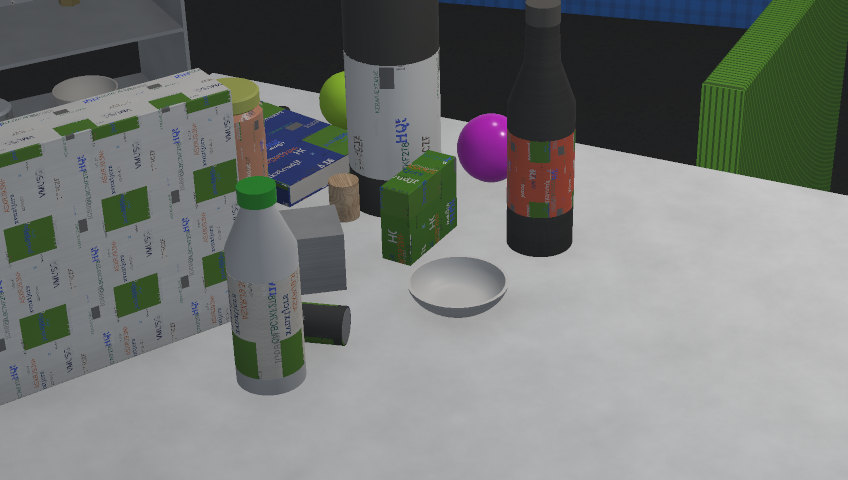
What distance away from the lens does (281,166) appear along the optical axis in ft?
5.050

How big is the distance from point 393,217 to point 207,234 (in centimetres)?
18.5

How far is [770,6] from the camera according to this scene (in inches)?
100.62

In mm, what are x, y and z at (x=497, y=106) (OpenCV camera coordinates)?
(165, -299, 3555)

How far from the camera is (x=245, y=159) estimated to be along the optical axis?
56.65 inches

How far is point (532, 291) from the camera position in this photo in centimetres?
137.1

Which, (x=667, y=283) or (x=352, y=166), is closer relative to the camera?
(x=667, y=283)

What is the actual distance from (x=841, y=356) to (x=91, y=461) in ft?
1.951

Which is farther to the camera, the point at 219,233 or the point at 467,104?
the point at 467,104

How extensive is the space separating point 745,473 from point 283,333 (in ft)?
1.187

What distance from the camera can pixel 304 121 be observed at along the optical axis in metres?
1.627

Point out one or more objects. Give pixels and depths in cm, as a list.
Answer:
- box (418, 207): 139.8 cm
- bowl (457, 285): 137.4 cm

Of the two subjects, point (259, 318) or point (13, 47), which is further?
point (13, 47)

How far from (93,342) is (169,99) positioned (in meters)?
0.205

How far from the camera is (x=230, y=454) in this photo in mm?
1179

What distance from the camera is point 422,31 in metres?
1.410

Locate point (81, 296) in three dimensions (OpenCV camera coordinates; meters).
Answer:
(-0.268, 0.044, 1.242)

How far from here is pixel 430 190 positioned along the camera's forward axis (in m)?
1.411
